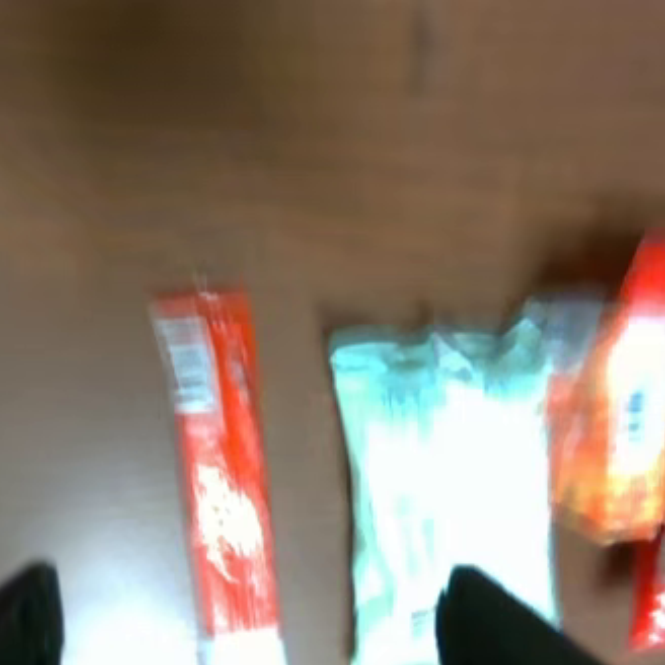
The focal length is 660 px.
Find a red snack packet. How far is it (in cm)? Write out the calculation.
Position in the image: (201, 321)
Opposite edges: (189, 512), (265, 501)
Size in the image = √((265 - 189)² + (512 - 501)²) = 77 px
Actual size ≈ 2.9 cm
Depth = focal length · actual size / size in the image = 660 · 2.9 / 77 = 24.9 cm
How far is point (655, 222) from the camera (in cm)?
27.6
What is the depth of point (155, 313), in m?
0.239
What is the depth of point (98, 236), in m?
0.233
